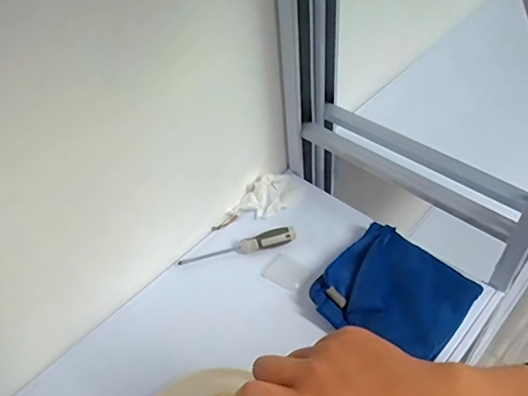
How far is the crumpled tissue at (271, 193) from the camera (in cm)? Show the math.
Edges: (228, 212), (300, 181)
Physical size across the view ≈ 13.5 cm
Size in the image = √((300 - 228)² + (212 - 181)²) = 78 px
Focal length ≈ 470 px
Distance = focal length · physical size / size in the image = 470 · 13.5 / 78 = 81.3 cm
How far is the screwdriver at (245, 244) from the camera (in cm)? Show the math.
Edges: (178, 265), (295, 231)
Physical size across the view ≈ 19.3 cm
Size in the image = √((295 - 178)² + (265 - 231)²) = 122 px
Distance = focal length · physical size / size in the image = 470 · 19.3 / 122 = 74.4 cm
